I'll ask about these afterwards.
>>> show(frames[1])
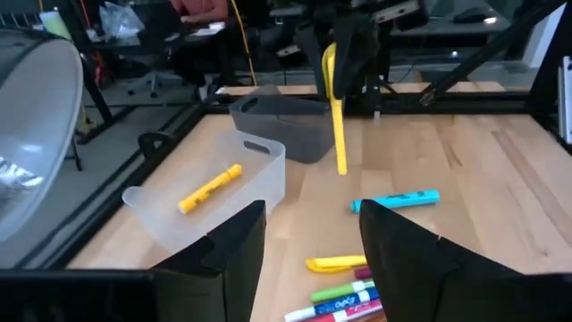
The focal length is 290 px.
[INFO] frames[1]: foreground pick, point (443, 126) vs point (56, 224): point (443, 126)
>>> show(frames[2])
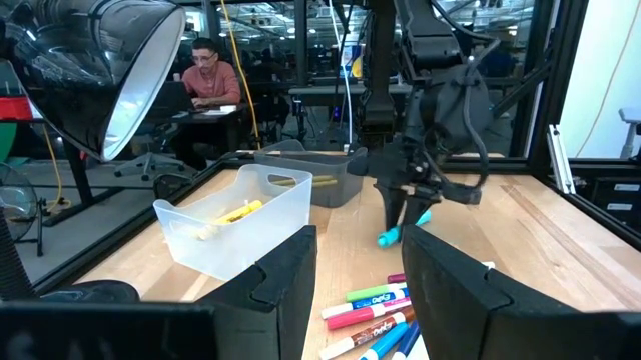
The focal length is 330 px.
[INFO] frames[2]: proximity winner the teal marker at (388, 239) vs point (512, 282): point (512, 282)
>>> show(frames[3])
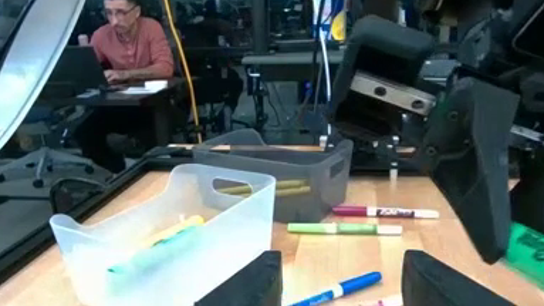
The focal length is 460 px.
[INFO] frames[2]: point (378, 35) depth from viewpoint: 2ft
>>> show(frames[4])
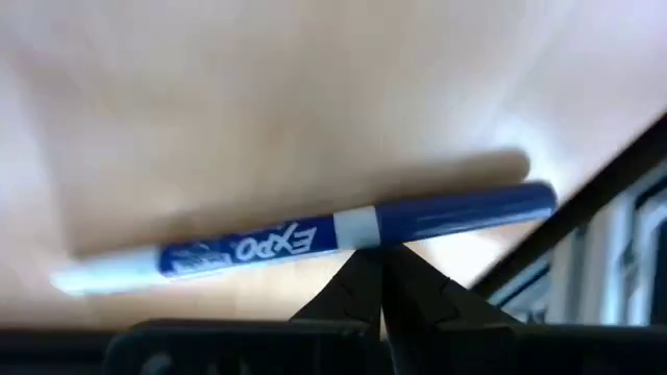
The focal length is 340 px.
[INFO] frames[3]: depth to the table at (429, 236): 2ft
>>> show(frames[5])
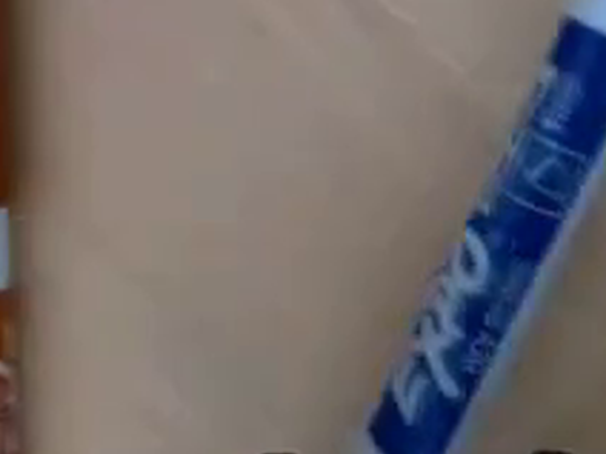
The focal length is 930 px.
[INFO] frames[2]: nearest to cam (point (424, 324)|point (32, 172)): point (424, 324)
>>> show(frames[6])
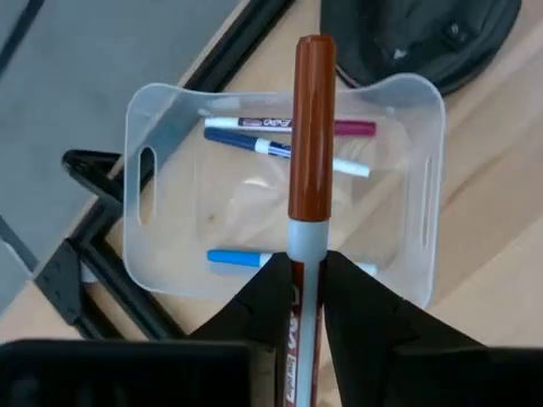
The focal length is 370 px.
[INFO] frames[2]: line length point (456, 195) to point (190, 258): 1ft
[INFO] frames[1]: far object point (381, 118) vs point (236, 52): point (236, 52)
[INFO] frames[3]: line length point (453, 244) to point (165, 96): 7ft
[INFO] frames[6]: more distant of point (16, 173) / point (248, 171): point (16, 173)
